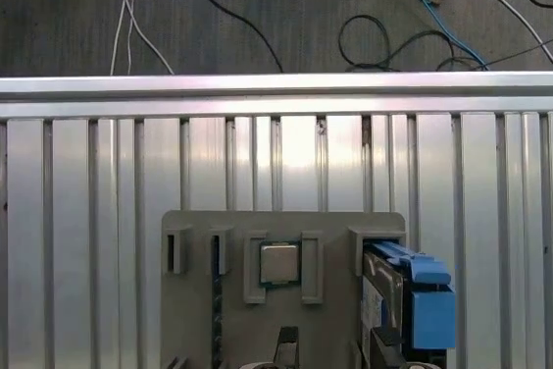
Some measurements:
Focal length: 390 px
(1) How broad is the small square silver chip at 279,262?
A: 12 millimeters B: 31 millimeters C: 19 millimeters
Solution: B
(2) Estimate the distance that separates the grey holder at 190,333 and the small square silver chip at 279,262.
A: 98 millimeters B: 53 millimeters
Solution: A
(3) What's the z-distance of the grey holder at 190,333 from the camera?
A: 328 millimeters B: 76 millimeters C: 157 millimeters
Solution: A
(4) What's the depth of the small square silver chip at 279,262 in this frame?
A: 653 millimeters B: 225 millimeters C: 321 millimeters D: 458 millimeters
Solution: C
